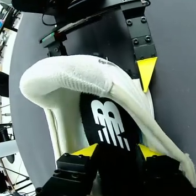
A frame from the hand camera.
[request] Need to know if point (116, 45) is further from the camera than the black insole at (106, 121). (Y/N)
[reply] Y.
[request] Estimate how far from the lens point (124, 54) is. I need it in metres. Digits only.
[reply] 0.148
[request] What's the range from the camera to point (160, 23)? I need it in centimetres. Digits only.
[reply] 12.6
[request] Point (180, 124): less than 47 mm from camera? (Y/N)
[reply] N.
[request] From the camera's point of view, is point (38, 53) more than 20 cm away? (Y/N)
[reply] Y.
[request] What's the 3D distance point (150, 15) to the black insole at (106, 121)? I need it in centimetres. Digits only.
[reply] 16.9
